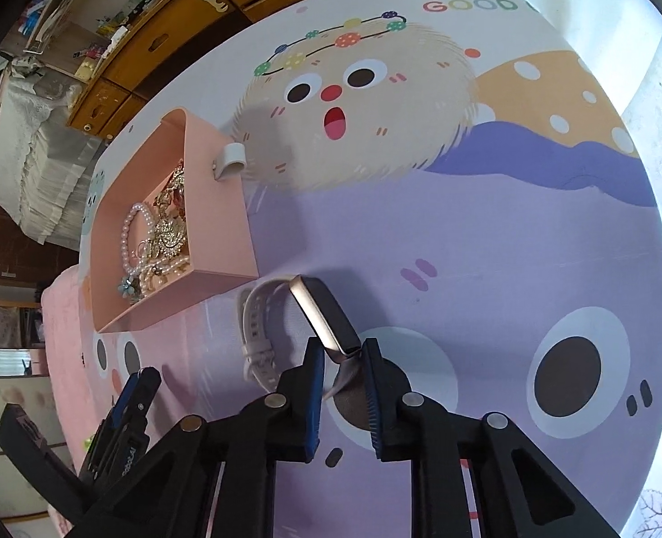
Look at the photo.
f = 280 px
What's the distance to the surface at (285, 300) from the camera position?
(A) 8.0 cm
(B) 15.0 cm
B
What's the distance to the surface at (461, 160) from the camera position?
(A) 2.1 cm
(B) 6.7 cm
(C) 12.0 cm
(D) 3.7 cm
C
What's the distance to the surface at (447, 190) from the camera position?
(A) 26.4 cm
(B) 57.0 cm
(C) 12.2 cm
C
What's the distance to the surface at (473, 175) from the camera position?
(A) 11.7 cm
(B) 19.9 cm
A
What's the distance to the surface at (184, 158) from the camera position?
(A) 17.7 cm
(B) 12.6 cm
B
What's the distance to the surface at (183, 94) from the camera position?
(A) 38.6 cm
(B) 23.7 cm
B
